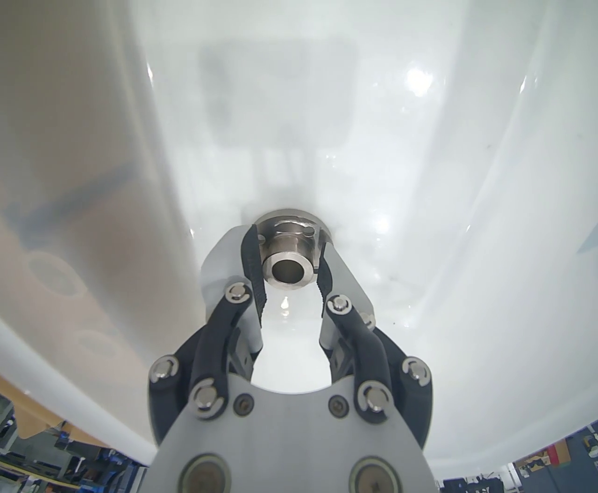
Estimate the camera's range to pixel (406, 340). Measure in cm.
Around 20.2 cm.
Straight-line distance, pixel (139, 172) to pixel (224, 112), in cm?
Estimated: 5.3 cm.
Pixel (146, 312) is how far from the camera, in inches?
4.6 in from the camera.
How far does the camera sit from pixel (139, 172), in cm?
Maybe 11.0 cm.
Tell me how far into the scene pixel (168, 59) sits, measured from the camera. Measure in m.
0.089 m or so.
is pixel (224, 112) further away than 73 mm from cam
Yep
